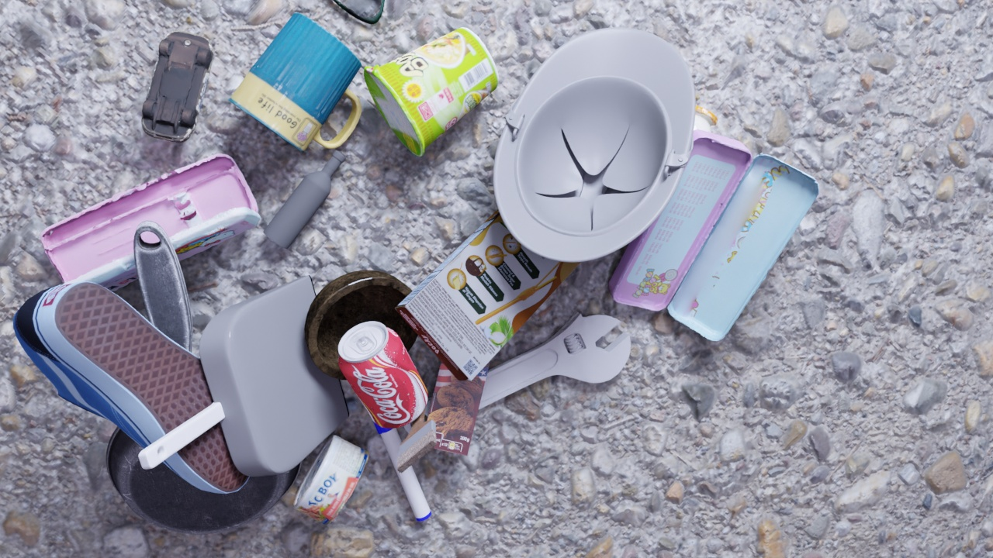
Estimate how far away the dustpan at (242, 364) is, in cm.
65.2
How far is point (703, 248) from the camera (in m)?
0.74
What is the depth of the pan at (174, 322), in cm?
68.4
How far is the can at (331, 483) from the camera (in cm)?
75.0
